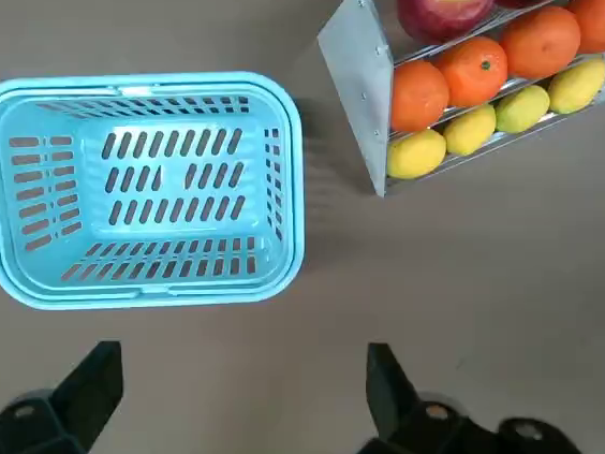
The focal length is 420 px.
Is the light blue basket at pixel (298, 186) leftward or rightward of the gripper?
right
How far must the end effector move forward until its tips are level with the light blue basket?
27.2 centimetres
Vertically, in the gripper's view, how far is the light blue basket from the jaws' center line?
4.5 centimetres up
